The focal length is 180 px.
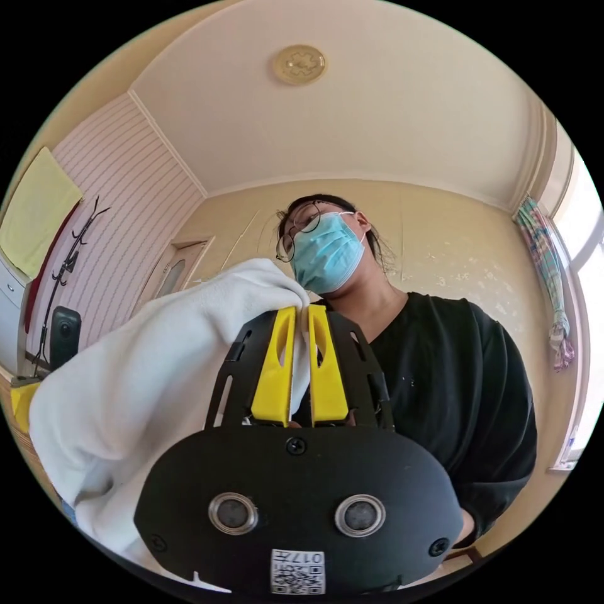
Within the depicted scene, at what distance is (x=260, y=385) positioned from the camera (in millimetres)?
71

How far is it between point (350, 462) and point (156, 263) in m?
2.450

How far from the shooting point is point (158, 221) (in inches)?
61.13

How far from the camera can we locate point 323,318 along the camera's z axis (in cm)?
10.9

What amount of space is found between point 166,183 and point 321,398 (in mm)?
2801

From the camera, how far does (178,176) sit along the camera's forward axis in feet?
5.339

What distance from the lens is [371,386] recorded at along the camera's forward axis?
7.2 cm

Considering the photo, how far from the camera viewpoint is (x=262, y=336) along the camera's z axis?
95 mm

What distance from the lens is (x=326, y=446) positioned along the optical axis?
0.046 m

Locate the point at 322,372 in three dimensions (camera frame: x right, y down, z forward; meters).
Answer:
(0.008, 0.029, 0.077)

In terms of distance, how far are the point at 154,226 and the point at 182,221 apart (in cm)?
47.3

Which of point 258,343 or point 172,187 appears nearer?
point 258,343

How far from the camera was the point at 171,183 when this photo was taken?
1.563 m

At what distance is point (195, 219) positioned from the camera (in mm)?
1964

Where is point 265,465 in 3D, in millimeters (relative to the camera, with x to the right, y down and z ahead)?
(-12, 47, 40)

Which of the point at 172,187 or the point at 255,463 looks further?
the point at 172,187

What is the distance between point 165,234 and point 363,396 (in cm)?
257.9

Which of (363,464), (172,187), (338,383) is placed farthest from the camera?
(172,187)

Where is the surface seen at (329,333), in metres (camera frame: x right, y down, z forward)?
(0.013, 0.014, 0.098)

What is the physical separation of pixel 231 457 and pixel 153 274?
2318mm

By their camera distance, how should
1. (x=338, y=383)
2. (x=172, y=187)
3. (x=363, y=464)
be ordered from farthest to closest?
(x=172, y=187), (x=338, y=383), (x=363, y=464)

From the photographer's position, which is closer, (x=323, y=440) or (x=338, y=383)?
(x=323, y=440)
